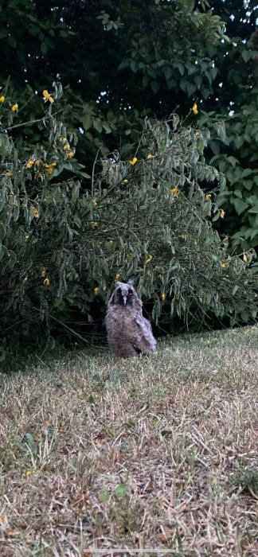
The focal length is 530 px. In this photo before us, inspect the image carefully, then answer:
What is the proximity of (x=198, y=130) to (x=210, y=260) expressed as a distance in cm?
152

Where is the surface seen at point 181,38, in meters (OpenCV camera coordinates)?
(0.69, -3.16, 7.03)

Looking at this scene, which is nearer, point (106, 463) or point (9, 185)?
point (106, 463)

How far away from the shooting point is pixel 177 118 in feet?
14.3

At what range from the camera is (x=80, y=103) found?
696 cm

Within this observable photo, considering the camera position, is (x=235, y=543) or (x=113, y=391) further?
(x=113, y=391)

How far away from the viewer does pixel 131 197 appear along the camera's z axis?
466 centimetres

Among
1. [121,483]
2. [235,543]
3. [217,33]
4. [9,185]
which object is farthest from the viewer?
[217,33]

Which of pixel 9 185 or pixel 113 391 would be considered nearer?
pixel 113 391

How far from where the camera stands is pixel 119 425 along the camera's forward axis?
7.86 feet

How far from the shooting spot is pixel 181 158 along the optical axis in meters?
4.36

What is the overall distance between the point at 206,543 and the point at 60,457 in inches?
30.0

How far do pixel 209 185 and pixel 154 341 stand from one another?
3882mm

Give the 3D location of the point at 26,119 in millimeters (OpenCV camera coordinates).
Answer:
(-1259, -1954, 6559)

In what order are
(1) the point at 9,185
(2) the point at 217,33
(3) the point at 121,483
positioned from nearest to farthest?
(3) the point at 121,483
(1) the point at 9,185
(2) the point at 217,33

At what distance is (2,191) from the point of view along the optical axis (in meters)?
3.55

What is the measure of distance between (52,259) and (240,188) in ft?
12.7

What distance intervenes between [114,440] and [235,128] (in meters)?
6.15

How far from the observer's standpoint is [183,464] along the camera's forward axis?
6.50ft

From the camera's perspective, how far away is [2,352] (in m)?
5.41

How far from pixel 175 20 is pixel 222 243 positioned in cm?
298

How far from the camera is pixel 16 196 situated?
12.2 ft

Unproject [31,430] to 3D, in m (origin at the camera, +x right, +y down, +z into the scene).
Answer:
(-0.45, 0.70, 2.46)
